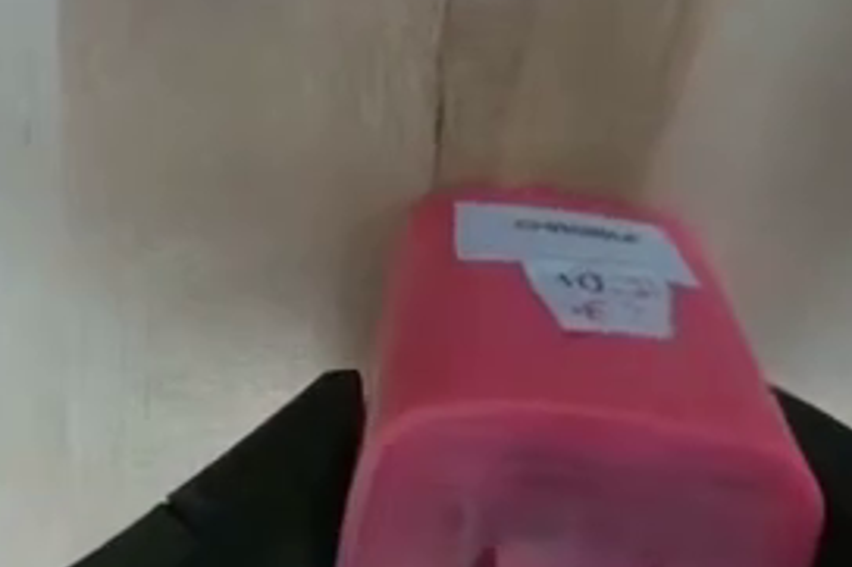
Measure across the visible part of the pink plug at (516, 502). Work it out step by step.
True size ≈ 3.4 cm
Edges: (356, 473), (812, 557)
Apparent size = √((812 − 356)² + (557 − 473)²) = 464 px
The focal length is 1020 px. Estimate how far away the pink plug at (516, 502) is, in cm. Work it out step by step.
Depth = focal length × true size / apparent size = 1020 × 3.4 / 464 = 7.5 cm
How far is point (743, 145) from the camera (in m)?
0.102
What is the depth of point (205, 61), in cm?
10.0
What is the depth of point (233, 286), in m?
0.110
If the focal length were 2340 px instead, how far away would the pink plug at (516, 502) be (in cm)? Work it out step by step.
Depth = focal length × true size / apparent size = 2340 × 3.4 / 464 = 17.1 cm
